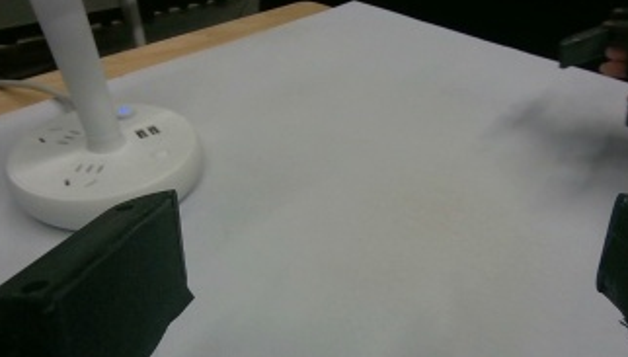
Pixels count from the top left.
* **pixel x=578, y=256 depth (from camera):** 26.8 cm
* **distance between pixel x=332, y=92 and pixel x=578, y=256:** 26.6 cm
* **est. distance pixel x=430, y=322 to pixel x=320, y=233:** 9.0 cm
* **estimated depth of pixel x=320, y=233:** 28.0 cm
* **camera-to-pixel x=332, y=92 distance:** 43.1 cm
